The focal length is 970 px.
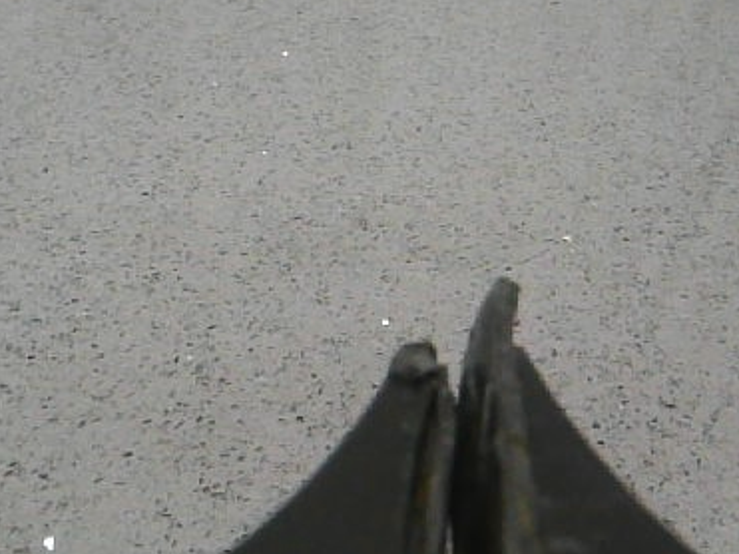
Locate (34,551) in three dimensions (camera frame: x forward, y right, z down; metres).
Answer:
(0.308, -0.097, 0.079)

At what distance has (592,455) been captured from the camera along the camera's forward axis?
0.093 m

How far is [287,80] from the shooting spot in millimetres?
529

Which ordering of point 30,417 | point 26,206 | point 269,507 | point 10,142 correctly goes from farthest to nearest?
1. point 10,142
2. point 26,206
3. point 30,417
4. point 269,507

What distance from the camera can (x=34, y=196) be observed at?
0.445 meters

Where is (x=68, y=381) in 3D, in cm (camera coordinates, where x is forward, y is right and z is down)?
(36.0, -10.4, 3.6)

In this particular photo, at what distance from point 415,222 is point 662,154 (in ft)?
0.459

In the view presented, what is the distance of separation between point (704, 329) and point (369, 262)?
5.45 inches

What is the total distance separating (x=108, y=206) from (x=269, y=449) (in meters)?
0.159

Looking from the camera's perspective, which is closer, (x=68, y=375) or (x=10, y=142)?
(x=68, y=375)

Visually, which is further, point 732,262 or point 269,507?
point 732,262

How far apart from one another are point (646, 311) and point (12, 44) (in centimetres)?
37.8

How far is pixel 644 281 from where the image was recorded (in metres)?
0.400

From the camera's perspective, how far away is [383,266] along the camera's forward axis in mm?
408

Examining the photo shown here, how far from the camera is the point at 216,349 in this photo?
371 millimetres

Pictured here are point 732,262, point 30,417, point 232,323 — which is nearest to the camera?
point 30,417

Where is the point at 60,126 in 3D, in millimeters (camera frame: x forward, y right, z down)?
(490, -149, -74)

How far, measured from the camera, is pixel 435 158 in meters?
0.472

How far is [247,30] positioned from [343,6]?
67mm

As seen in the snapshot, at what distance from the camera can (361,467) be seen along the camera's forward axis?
9.1 centimetres

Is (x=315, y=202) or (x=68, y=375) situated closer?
(x=68, y=375)

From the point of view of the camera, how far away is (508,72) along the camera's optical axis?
1.779ft

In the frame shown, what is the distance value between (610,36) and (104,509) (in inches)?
16.15
